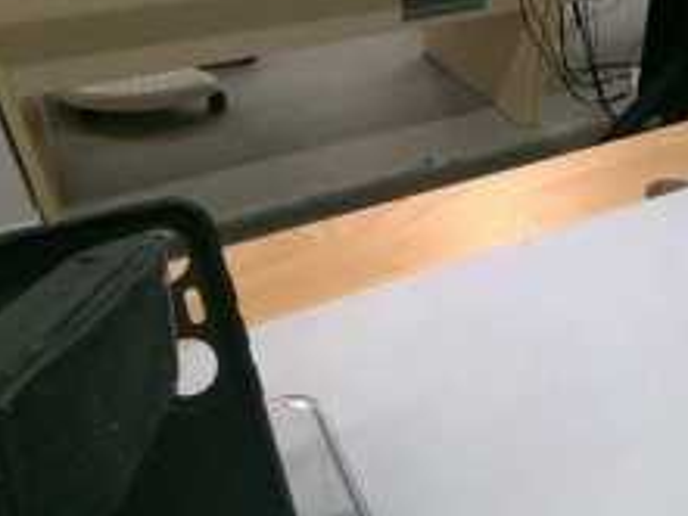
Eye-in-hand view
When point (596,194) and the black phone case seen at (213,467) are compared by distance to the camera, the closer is the black phone case seen at (213,467).
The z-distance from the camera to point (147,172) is one hundred sixty-six centimetres.
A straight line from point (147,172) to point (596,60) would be one hundred eighteen centimetres long.
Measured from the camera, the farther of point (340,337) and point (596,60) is point (596,60).
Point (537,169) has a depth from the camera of forty-nine centimetres.
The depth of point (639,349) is thirty-two centimetres.
